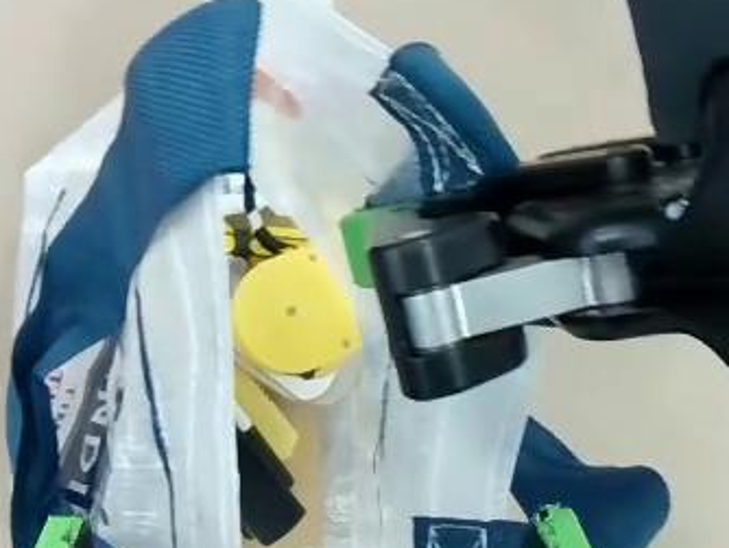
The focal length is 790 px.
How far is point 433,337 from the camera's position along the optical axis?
0.129 metres

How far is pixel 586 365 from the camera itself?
1.794 ft

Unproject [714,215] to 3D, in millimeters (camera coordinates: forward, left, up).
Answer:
(113, -53, 10)

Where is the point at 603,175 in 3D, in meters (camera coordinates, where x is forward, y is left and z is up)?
(0.146, -0.045, 0.019)

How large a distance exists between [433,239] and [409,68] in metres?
0.075

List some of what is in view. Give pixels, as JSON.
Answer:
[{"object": "bag", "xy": [177, 468]}]

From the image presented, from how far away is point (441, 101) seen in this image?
188 mm

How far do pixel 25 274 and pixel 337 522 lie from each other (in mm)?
225

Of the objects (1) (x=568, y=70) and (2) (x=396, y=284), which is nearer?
(2) (x=396, y=284)

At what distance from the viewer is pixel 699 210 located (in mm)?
115

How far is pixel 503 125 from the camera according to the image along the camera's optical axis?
0.531 meters

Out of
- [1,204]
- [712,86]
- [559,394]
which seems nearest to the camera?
[712,86]

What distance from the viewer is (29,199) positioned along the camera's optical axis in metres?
0.384

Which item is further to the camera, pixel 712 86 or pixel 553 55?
pixel 553 55

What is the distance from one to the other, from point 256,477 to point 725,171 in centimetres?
34.0

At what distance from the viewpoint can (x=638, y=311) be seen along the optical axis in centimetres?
12.8

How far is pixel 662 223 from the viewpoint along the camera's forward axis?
121mm

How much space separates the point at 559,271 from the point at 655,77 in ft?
0.128
